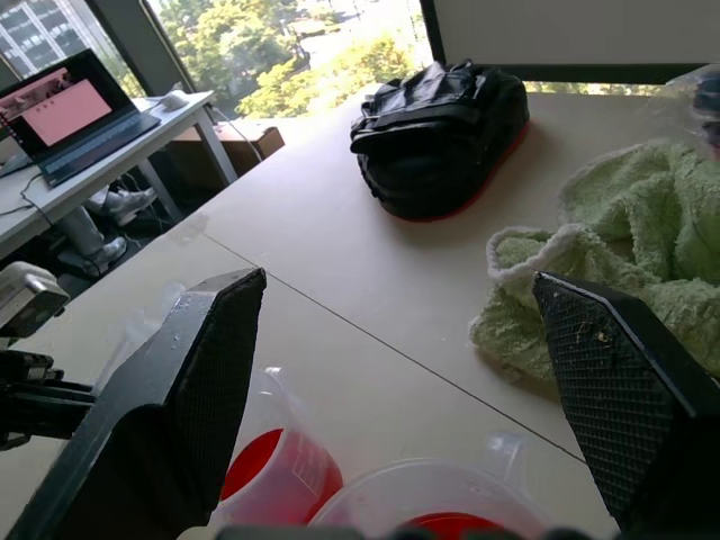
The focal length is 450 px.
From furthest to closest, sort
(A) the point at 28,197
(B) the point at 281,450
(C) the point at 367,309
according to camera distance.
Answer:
(A) the point at 28,197 > (C) the point at 367,309 > (B) the point at 281,450

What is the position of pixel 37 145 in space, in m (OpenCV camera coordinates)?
(-0.684, -0.272, 0.979)

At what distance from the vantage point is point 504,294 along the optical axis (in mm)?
300

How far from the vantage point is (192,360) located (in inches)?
2.55

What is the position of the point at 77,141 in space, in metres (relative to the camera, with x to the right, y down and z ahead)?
(-0.613, -0.290, 1.004)

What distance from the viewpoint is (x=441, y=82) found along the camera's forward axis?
0.474m

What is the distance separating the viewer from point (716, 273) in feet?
0.829

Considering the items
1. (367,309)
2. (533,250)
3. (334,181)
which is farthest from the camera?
(334,181)

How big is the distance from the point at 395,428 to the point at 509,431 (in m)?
0.073

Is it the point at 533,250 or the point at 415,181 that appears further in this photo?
the point at 415,181

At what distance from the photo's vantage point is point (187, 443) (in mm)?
62

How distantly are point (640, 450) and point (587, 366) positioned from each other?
17 mm

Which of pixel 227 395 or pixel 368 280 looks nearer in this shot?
pixel 227 395

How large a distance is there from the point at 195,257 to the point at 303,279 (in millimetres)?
207

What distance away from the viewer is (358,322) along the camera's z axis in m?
0.389

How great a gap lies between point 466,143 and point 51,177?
3.051 ft

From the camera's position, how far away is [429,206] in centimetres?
43.3

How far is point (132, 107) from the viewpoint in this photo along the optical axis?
1.030 m

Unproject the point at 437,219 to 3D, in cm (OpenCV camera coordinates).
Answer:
(8.8, -5.1, 45.5)

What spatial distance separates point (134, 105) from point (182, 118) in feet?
0.452

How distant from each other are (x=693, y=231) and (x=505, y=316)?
0.117m

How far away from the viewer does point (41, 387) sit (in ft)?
0.845

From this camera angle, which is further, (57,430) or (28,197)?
(28,197)
